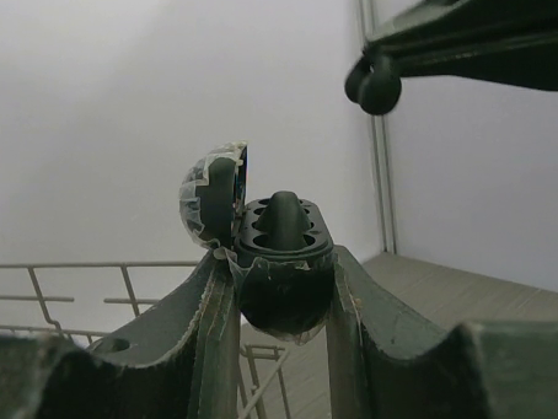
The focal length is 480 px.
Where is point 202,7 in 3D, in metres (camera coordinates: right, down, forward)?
(-0.116, -0.305, 0.722)

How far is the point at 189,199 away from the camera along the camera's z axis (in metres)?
0.114

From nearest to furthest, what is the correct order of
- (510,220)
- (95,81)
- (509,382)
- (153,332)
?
(509,382)
(153,332)
(95,81)
(510,220)

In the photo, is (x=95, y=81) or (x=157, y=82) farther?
(x=157, y=82)

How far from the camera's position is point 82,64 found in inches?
24.89

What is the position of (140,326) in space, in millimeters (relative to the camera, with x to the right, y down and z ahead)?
(-24, 20, 84)

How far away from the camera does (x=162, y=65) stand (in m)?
0.699

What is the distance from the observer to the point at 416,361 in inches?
1.62

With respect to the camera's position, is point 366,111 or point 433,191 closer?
point 366,111

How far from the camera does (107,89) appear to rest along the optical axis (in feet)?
2.149

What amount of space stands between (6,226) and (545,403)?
674 millimetres

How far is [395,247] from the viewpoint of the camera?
3.424ft

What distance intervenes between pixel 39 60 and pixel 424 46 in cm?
56.6

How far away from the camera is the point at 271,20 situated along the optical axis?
2.628ft

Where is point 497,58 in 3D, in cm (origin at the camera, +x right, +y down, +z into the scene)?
(8.1, -5.6, 17.3)

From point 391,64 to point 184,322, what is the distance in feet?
0.419

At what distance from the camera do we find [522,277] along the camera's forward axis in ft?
2.690

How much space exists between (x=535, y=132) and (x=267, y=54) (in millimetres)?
450

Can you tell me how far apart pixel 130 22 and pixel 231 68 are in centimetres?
16.9

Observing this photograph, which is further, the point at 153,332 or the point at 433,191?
the point at 433,191

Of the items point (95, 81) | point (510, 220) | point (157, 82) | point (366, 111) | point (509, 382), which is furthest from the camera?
point (510, 220)

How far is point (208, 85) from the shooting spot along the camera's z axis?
29.42 inches

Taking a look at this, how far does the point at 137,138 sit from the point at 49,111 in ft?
0.389
